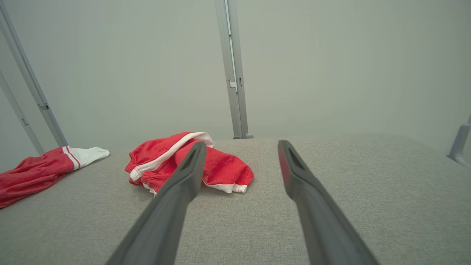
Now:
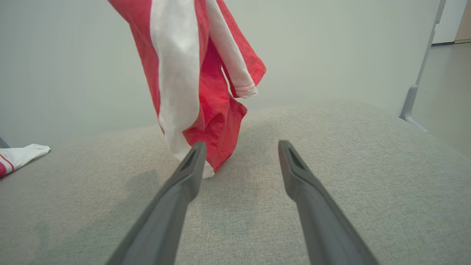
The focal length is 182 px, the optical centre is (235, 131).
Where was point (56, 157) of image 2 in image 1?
[115, 161]
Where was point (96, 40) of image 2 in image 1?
[156, 62]
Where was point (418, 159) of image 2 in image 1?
[470, 206]
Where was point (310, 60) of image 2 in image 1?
[351, 91]
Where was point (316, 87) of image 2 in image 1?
[356, 117]
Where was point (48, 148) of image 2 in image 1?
[107, 151]
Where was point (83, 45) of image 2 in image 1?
[144, 66]
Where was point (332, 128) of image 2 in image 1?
[377, 164]
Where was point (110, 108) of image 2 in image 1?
[157, 121]
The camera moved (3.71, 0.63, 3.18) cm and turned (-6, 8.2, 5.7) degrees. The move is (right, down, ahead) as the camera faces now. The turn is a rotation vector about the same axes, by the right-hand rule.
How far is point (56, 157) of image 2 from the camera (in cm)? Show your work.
Match in image 1: (115, 161)
Lens distortion: too large to triangulate
Estimated depth ≈ 41.2 cm
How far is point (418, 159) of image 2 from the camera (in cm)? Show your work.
Match in image 1: (470, 206)
Lens distortion: too large to triangulate
Estimated depth ≈ 26.0 cm
